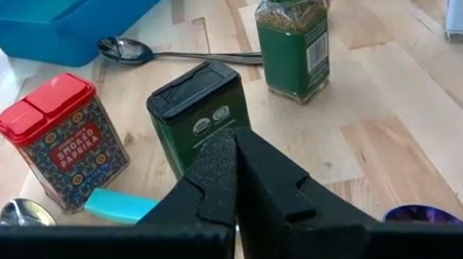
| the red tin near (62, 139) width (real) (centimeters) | 6.2 |
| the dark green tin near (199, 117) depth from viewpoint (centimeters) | 23.1 |
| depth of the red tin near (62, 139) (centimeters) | 25.8 |
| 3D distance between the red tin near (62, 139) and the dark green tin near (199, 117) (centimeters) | 9.9 |
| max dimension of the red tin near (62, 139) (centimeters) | 9.1 |
